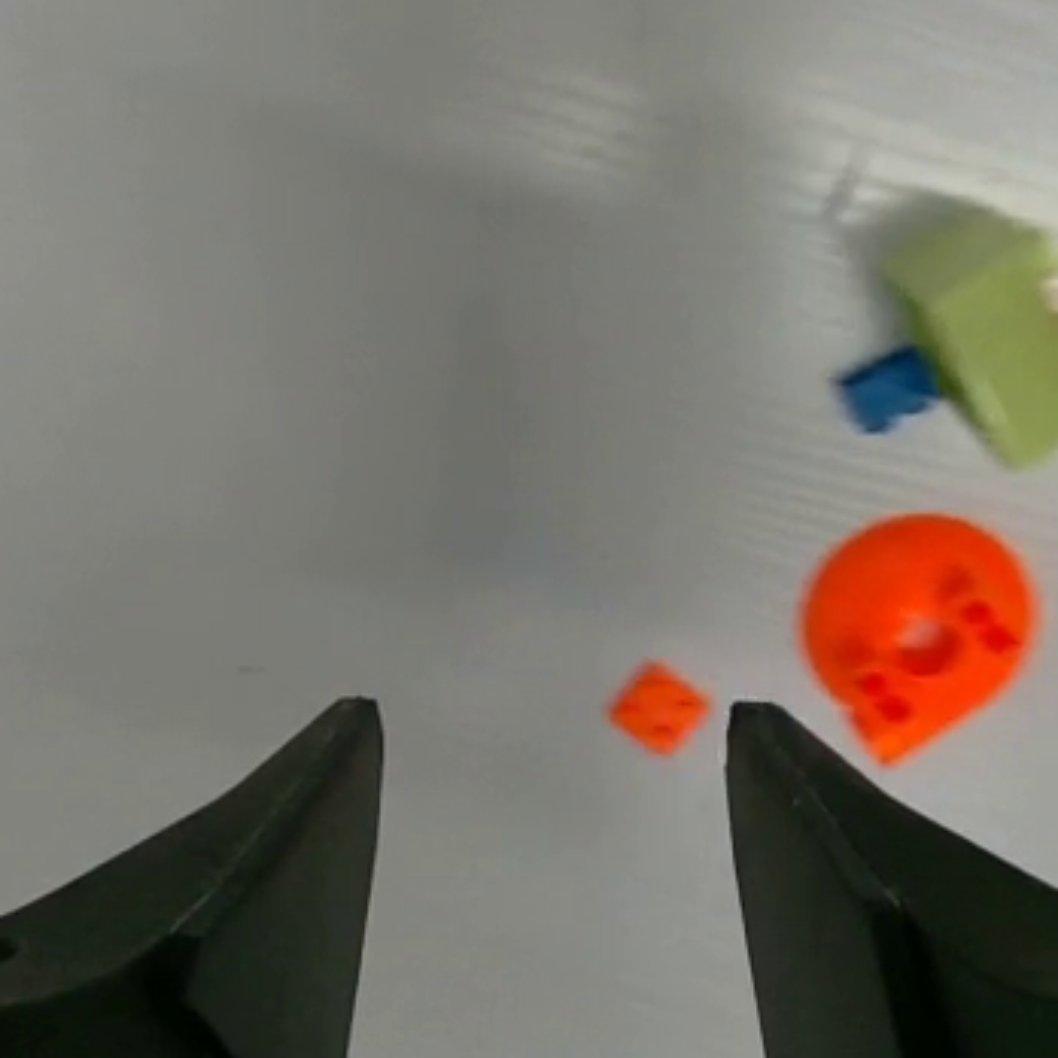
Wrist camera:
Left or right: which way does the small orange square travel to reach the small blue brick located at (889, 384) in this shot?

right

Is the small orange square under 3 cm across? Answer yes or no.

yes

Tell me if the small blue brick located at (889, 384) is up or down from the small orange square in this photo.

up

